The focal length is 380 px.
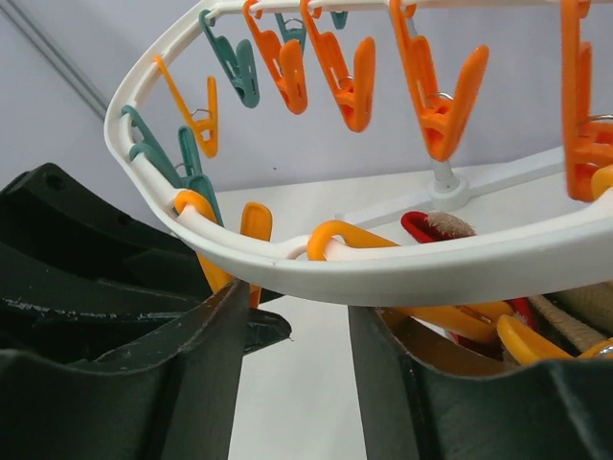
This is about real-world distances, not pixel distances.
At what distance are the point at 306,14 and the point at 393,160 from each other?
0.467m

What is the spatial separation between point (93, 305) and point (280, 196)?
653 millimetres

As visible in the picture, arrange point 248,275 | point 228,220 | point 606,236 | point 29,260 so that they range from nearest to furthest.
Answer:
point 606,236, point 248,275, point 29,260, point 228,220

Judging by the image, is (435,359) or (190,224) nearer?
(435,359)

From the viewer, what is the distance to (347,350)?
1.555ft

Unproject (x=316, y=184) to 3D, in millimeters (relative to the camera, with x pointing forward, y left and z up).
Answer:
(751, -20, 97)

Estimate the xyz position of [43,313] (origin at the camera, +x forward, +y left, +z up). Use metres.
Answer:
(0.129, 0.091, -0.028)

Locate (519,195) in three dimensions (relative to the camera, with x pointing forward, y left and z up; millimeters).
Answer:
(515, -295, 51)

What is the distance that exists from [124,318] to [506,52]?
513mm

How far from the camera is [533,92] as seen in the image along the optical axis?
0.482m

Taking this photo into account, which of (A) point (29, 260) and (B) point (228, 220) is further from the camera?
(B) point (228, 220)

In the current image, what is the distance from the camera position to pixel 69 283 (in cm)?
13.9

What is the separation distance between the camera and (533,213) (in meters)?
0.487

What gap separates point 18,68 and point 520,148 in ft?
2.973

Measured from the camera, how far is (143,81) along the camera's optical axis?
210mm

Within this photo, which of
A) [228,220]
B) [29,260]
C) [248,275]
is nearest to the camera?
[248,275]

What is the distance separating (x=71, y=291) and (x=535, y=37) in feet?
1.730

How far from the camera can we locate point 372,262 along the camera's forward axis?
9.1 centimetres

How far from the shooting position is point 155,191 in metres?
0.145

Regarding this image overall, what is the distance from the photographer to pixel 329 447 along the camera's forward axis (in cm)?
40.3

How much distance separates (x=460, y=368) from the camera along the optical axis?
0.069 metres

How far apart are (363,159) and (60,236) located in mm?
578

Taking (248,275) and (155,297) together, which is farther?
(155,297)
